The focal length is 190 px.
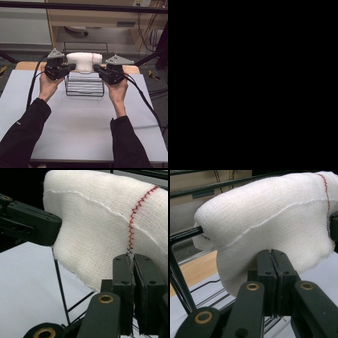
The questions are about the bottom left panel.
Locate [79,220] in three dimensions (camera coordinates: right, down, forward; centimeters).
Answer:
(-0.3, -2.6, 14.5)

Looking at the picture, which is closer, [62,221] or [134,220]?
[134,220]

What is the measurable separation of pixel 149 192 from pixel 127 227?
25 millimetres

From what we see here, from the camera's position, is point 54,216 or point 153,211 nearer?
point 153,211

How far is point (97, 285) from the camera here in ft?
0.44

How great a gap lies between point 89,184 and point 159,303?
0.330ft

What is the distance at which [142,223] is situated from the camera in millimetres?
111

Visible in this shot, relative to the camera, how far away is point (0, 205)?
14.6cm

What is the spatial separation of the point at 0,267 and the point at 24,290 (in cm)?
12.0

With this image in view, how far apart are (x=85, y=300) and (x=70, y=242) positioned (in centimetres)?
26.9

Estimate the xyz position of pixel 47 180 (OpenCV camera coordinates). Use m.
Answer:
(-0.030, -0.061, 0.161)

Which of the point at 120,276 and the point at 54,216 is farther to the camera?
the point at 54,216

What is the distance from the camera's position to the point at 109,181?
129 mm

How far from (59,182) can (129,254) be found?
0.08 m

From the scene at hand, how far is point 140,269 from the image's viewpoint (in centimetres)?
8.3

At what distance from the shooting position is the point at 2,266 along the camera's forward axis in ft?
1.71

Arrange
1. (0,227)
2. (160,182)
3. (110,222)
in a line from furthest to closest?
(160,182) → (0,227) → (110,222)

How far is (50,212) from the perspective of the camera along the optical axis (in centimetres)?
16.3

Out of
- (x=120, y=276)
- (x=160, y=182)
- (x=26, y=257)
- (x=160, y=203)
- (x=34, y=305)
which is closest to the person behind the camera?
(x=120, y=276)

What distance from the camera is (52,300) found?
40.8 centimetres

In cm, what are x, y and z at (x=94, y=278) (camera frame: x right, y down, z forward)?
(0.8, 1.8, 13.7)

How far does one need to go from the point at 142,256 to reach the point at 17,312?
0.35 m

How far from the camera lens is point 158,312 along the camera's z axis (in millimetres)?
71
